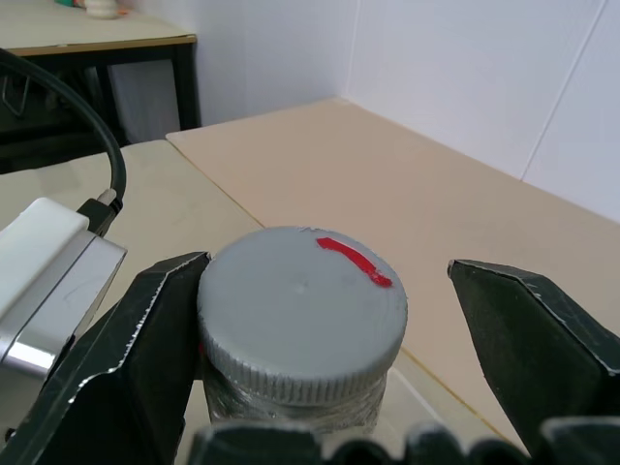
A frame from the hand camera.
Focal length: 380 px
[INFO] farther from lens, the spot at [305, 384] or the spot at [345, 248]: The spot at [345, 248].
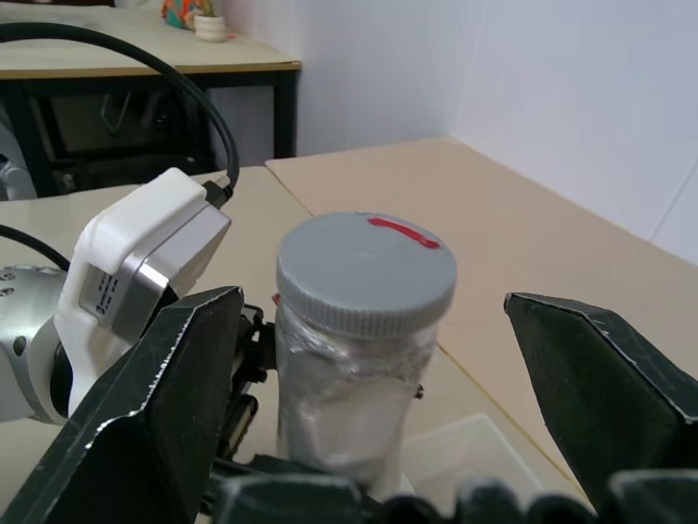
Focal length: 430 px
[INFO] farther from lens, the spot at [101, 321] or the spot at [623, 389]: The spot at [101, 321].
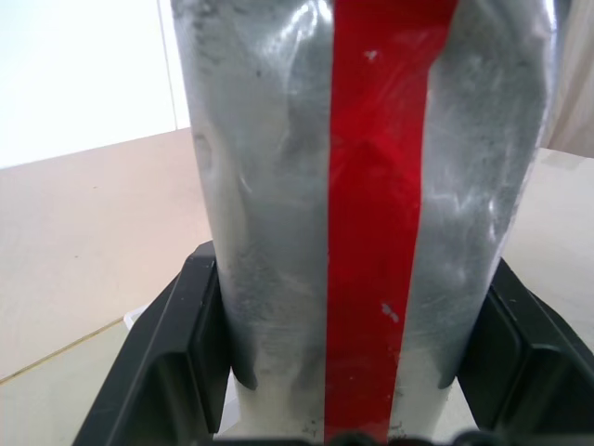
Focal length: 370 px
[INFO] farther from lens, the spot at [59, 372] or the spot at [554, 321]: The spot at [59, 372].
